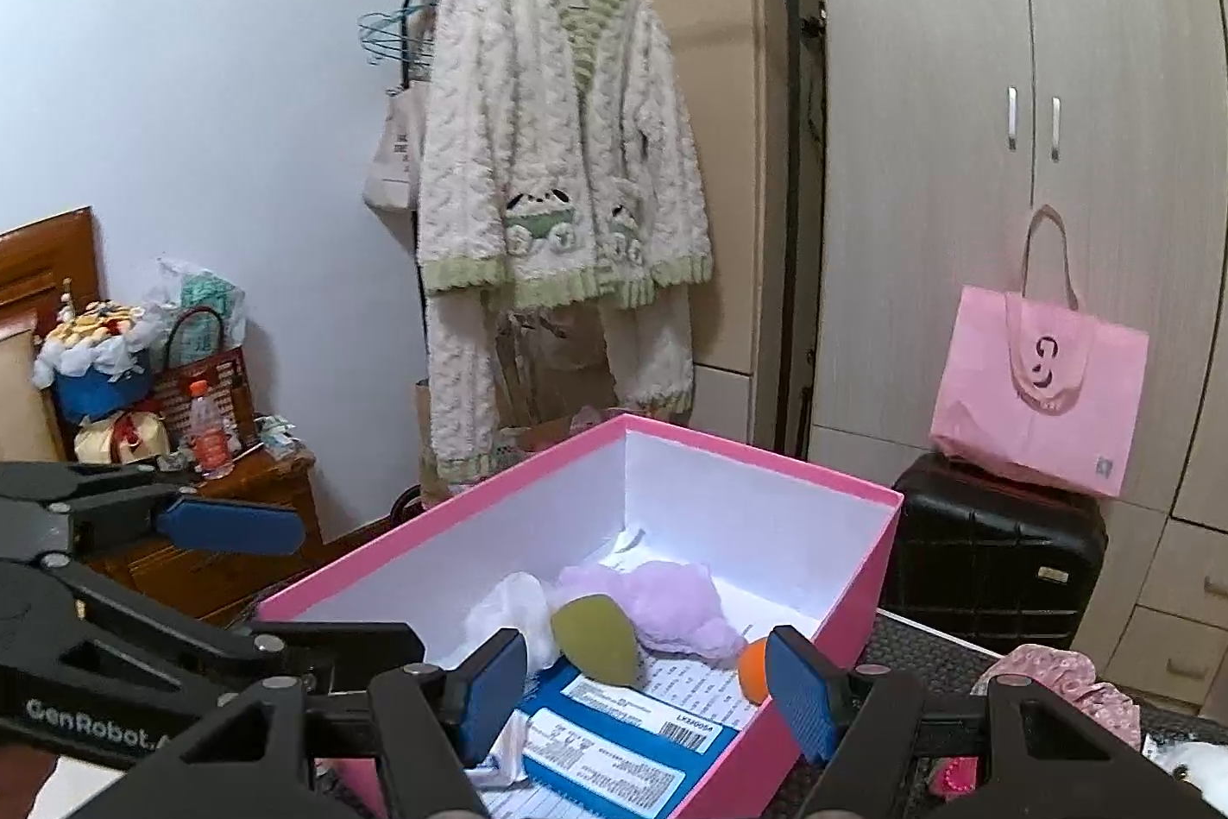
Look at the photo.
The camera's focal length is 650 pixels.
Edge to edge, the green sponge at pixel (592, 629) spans 3.9 cm.
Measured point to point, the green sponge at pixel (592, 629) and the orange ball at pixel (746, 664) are 8.8 cm apart.
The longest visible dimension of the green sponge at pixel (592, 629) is 5.6 cm.
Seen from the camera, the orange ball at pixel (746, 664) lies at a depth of 35.0 cm.
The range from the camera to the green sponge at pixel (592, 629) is 34.2 cm.
